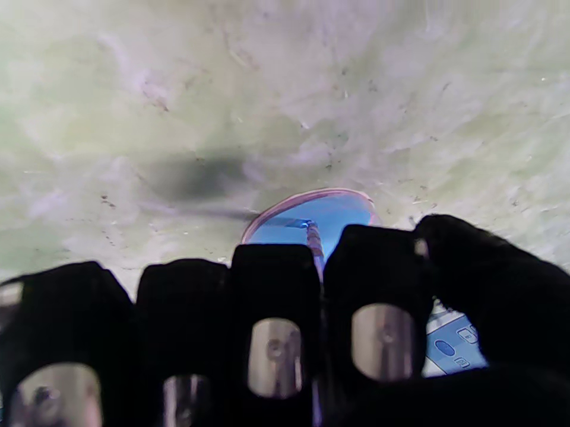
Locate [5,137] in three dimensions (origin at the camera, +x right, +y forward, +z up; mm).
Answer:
(-96, 103, 26)

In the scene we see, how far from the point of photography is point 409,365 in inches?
2.79

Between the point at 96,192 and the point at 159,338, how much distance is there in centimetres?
8.9

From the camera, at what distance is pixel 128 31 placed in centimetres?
9.0

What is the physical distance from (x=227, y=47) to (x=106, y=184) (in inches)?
2.97

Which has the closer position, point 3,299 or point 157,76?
point 3,299

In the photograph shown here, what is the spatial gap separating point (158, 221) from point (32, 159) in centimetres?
6.1

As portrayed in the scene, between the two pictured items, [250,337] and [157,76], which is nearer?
[250,337]

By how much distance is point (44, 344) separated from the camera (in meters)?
0.064

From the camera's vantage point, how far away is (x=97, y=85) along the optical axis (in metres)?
0.099

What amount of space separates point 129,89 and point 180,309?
0.075 metres

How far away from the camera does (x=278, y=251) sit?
0.090 m

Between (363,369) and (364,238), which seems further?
(364,238)

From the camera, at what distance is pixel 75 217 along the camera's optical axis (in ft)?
0.461

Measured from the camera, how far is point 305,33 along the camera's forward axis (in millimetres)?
108

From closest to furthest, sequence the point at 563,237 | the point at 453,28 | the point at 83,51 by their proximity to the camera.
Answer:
the point at 83,51 → the point at 453,28 → the point at 563,237

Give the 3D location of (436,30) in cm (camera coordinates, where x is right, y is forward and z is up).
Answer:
(5.5, 12.2, 6.7)

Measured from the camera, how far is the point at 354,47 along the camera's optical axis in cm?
11.7

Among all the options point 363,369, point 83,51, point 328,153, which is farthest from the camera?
point 328,153

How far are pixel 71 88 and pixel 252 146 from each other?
6.8cm

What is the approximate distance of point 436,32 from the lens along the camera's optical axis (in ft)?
0.403

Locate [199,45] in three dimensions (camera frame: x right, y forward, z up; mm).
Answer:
(-27, 100, 53)

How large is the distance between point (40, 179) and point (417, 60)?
0.155 m
